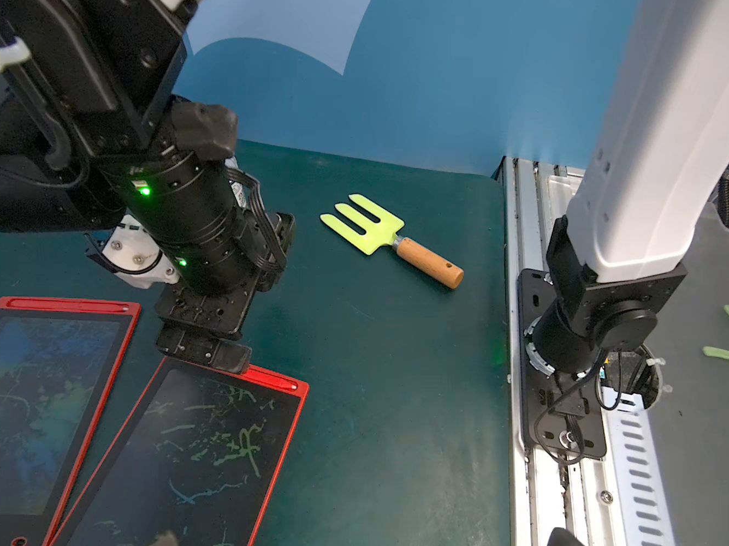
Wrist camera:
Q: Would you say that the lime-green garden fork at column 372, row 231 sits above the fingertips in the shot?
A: yes
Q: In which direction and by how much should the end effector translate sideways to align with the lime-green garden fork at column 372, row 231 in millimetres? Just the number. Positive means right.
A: 13
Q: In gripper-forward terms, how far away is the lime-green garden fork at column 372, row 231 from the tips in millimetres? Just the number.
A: 379
